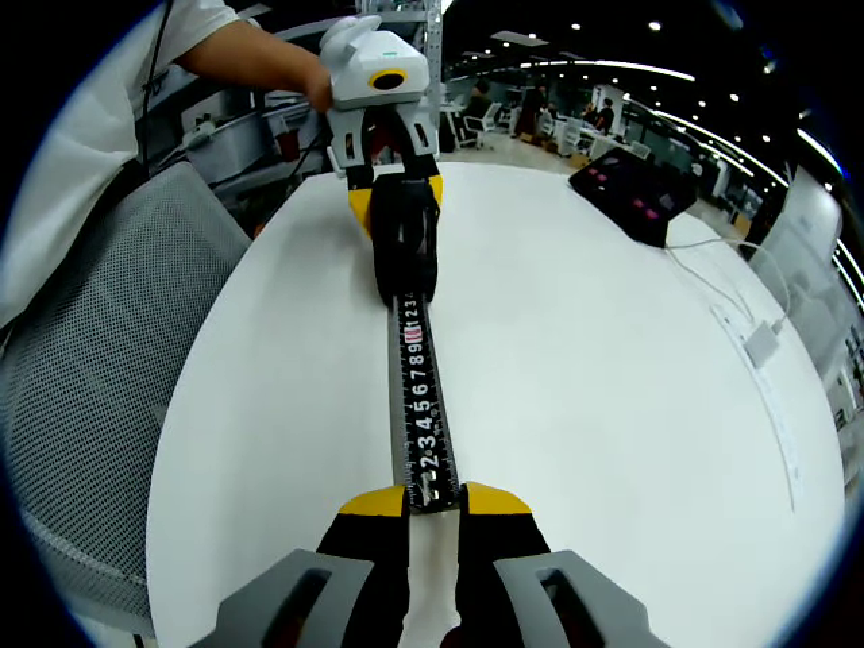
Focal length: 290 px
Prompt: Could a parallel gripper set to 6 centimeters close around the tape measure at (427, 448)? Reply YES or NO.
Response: YES

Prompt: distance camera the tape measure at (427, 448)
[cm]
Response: 12.7 centimeters

